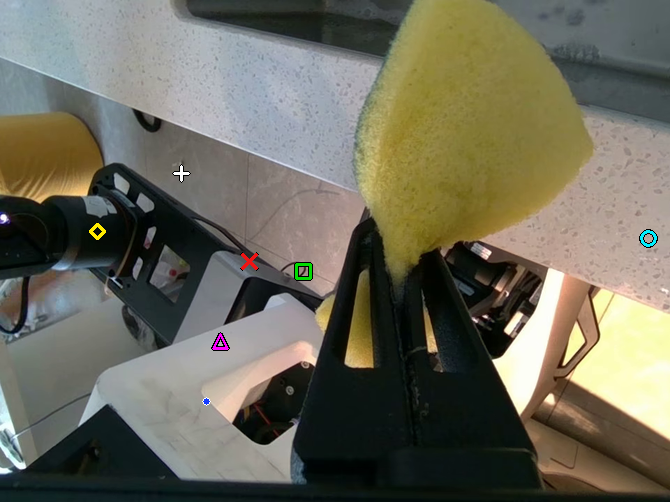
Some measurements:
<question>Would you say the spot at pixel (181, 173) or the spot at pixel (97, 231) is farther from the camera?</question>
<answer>the spot at pixel (181, 173)</answer>
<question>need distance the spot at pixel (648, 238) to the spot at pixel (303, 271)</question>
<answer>approx. 1439 mm</answer>
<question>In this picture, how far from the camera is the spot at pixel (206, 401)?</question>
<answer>approx. 289 mm</answer>
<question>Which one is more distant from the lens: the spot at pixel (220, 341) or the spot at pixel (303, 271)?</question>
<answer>the spot at pixel (303, 271)</answer>
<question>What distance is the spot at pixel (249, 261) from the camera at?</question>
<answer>approx. 511 mm</answer>
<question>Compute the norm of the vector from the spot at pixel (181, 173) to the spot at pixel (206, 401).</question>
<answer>approx. 1750 mm</answer>
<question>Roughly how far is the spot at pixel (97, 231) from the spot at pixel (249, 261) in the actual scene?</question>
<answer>approx. 180 mm</answer>
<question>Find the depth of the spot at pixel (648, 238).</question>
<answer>approx. 254 mm</answer>
